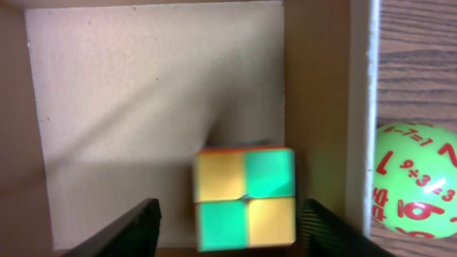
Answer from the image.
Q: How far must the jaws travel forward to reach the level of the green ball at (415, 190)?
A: 0.7 in
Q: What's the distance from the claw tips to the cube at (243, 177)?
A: 0.6 in
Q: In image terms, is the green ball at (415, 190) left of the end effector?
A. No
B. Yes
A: A
